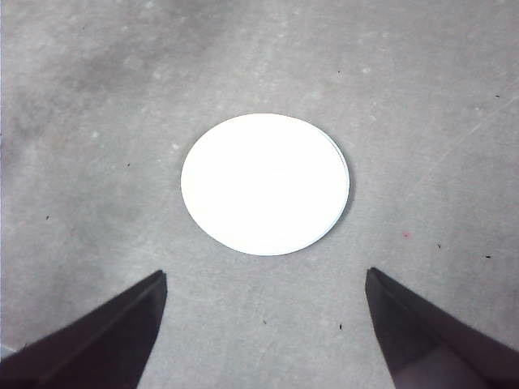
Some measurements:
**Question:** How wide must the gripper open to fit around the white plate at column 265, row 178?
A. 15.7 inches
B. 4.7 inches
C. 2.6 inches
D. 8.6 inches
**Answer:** D

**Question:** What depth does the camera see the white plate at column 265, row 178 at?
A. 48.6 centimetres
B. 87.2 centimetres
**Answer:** A

